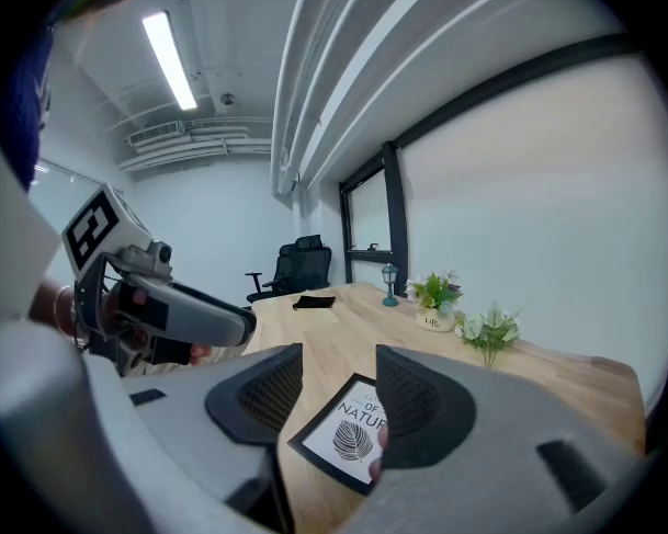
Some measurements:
State how much farther from the camera point x=375, y=213 is than point x=366, y=310.
A) 76 centimetres
B) 36 centimetres
A) 76 centimetres
State how much farther from the camera point x=253, y=188 is than point x=351, y=120.
A) 265 centimetres
B) 82 centimetres
C) 147 centimetres
C) 147 centimetres
State how much farther from the camera point x=418, y=213 is than point x=344, y=302.
A) 28 centimetres
B) 18 centimetres
B) 18 centimetres
distance from camera to point x=238, y=296?
A) 97 centimetres
B) 61 centimetres
C) 246 centimetres
D) 155 centimetres
C) 246 centimetres
need distance point x=253, y=188 to point x=344, y=302
A) 60 centimetres
B) 262 centimetres
C) 125 centimetres
B) 262 centimetres
Roughly how far is point x=375, y=213 from point x=351, y=120 in the actual scene?
A) 40 centimetres
B) 81 centimetres
B) 81 centimetres
